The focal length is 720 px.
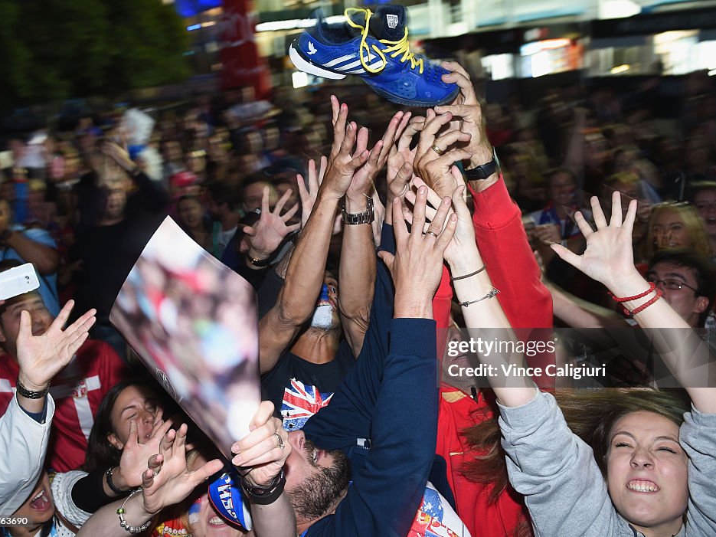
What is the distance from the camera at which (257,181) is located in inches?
160

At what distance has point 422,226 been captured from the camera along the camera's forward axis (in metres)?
1.53

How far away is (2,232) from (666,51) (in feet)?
16.2

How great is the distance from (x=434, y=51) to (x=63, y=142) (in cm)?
313

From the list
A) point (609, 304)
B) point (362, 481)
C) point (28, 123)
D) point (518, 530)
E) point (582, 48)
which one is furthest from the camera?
point (28, 123)

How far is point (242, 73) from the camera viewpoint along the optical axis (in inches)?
328

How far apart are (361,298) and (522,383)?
28.3 inches

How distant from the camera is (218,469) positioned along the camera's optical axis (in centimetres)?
156

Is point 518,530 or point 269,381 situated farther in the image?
point 269,381

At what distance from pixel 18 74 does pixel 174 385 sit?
24.0 ft

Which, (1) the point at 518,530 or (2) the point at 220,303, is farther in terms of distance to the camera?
(1) the point at 518,530

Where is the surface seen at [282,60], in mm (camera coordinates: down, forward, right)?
(-2351, 8120, -856)

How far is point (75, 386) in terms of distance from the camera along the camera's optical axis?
2649mm

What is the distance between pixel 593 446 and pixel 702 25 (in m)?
4.87

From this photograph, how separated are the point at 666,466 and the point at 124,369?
2020mm

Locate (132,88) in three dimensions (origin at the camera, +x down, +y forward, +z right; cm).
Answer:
(-219, 874, -273)

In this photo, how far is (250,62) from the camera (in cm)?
846

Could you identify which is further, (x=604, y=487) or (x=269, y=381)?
(x=269, y=381)

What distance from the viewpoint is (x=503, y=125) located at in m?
5.60

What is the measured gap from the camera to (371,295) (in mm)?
2111

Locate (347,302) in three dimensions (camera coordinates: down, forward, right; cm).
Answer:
(10, 211, -3)

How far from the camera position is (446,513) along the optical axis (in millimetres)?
1670

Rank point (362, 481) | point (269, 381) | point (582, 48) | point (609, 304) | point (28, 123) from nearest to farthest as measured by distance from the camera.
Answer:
point (362, 481) → point (269, 381) → point (609, 304) → point (582, 48) → point (28, 123)
